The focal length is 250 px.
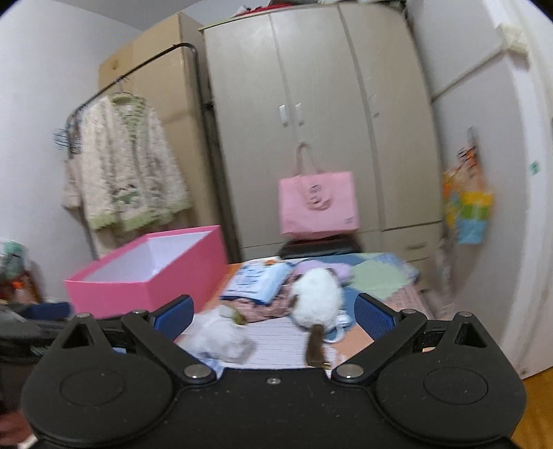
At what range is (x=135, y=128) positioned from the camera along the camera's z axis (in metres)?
1.034

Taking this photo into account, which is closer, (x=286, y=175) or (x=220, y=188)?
(x=286, y=175)

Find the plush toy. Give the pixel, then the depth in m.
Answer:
[318, 299], 0.319 m

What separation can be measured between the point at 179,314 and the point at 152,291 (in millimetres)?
231

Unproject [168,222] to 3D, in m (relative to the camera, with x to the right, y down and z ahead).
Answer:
(-0.524, -0.086, 1.221)

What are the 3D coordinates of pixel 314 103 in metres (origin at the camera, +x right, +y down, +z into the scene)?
(0.189, -0.626, 1.061)

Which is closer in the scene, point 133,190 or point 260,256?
point 133,190

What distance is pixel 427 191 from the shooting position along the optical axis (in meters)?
1.100

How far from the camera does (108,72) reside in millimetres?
1264

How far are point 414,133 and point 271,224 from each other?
839 millimetres

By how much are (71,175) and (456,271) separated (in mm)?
2151

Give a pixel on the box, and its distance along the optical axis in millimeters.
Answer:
(149,268), 597 millimeters

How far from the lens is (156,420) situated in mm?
38

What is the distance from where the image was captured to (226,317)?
316 mm

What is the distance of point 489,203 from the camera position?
64.9 cm

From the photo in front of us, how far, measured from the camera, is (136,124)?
3.398 feet

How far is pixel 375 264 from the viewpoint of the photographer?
495mm

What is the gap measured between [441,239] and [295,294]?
1.191 metres

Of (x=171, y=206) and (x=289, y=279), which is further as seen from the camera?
(x=171, y=206)
